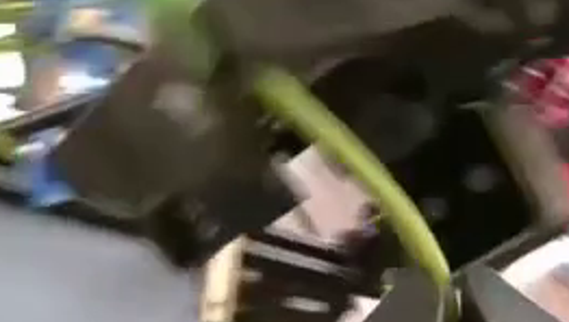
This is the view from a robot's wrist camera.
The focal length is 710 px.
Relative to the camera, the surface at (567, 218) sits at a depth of 20.6 cm.
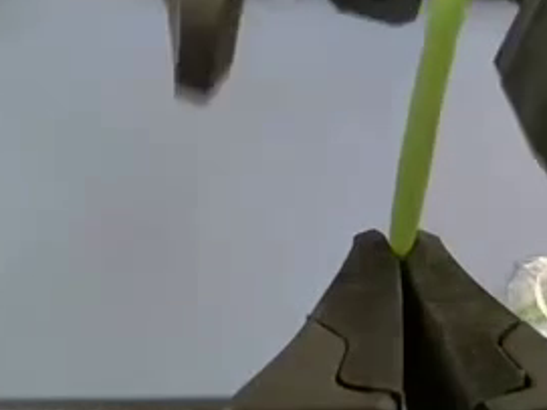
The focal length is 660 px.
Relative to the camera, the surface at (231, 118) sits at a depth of 47.7 cm.
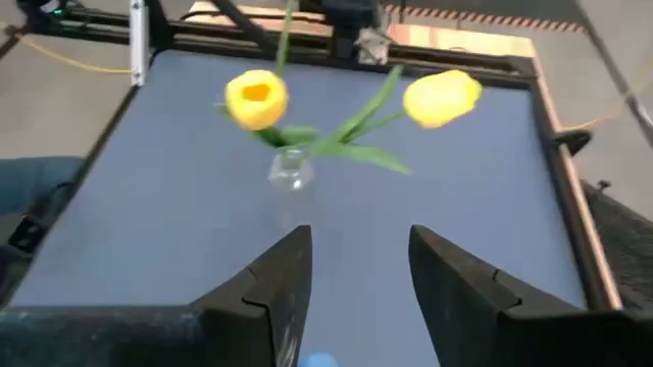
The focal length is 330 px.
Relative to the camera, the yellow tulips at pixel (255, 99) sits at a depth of 18.3 cm.
